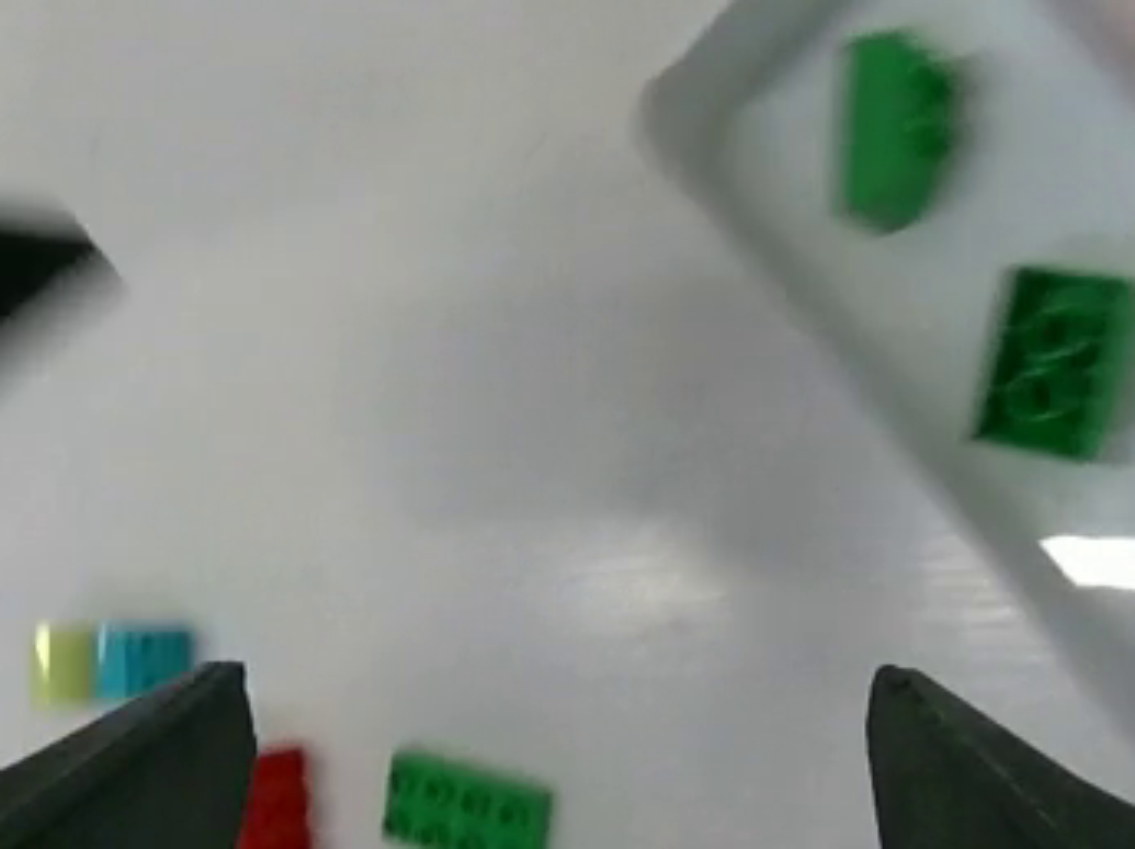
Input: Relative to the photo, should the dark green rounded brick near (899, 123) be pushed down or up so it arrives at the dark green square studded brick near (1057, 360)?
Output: down
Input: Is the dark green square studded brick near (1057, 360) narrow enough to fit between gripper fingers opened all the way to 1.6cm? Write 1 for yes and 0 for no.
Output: 0
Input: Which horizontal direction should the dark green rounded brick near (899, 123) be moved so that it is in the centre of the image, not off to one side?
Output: left
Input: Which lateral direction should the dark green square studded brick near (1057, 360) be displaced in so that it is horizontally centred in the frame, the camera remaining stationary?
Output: left
